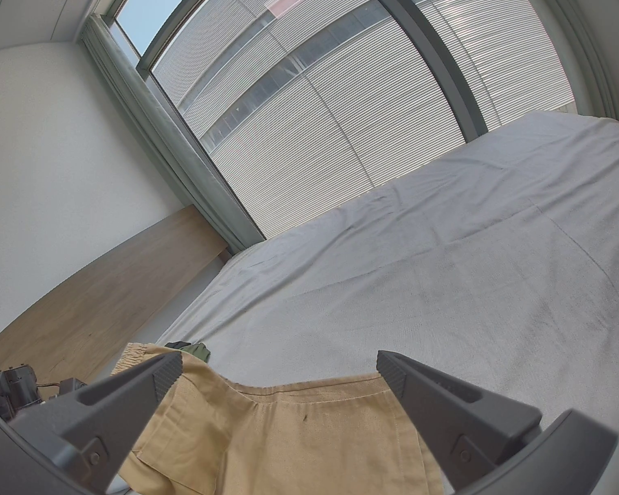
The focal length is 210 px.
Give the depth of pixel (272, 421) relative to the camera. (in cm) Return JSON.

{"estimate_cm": 22.9}

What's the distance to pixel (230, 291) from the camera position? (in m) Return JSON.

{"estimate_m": 0.823}

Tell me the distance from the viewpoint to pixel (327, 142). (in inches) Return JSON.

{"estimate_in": 41.9}

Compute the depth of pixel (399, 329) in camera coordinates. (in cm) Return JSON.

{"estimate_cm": 29.1}

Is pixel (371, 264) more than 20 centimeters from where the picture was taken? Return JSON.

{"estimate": true}

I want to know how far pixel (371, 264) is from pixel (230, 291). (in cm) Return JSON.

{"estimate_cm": 59.7}

